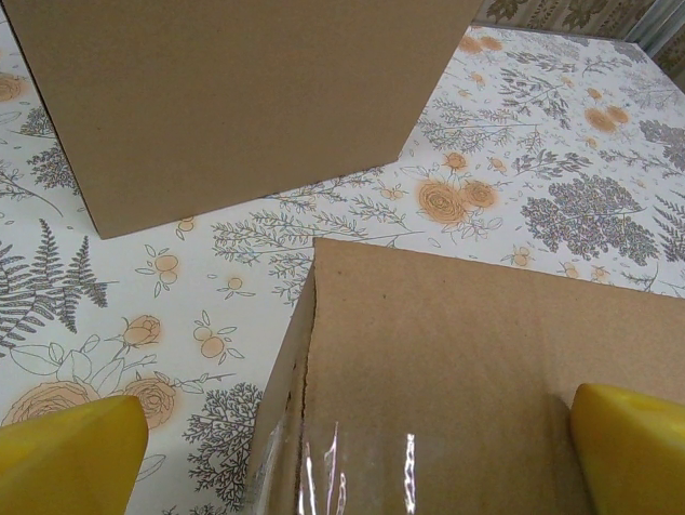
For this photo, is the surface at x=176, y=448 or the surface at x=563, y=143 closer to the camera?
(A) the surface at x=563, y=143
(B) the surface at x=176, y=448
B
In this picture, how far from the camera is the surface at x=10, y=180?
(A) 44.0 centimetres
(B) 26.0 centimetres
B
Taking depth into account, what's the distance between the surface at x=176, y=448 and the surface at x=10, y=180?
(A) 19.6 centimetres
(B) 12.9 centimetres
A
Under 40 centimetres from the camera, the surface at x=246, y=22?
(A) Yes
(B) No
A
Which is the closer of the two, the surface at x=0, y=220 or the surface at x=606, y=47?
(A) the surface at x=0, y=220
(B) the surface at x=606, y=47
A
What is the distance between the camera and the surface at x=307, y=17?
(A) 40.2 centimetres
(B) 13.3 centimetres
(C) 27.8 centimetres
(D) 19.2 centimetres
D
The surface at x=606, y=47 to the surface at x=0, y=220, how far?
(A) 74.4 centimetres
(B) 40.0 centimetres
A
